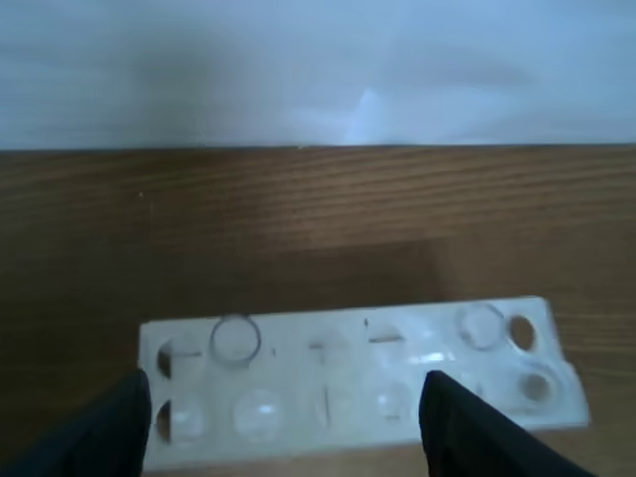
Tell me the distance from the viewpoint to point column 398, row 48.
Looks like 253 mm.
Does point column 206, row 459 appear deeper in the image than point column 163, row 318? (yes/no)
No
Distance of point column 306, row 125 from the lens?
Around 307 mm.
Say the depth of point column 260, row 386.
174 mm.
